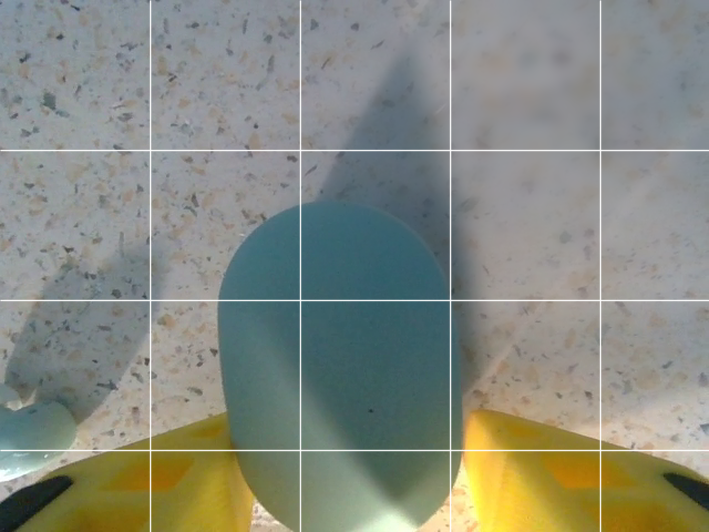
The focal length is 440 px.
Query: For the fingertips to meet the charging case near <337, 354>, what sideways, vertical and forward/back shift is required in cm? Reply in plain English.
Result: Approximately 0.4 centimetres to the left, 3.0 centimetres up and 1.2 centimetres back.
